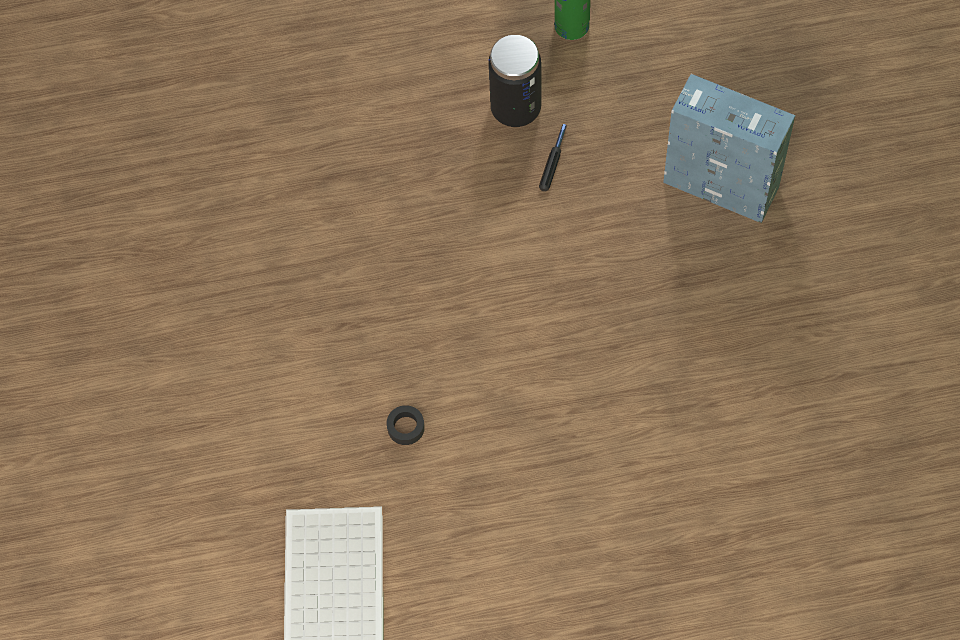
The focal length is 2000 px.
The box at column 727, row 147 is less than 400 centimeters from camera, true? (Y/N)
Y
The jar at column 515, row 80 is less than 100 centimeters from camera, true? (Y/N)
N
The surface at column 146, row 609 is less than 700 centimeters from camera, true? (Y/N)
Y
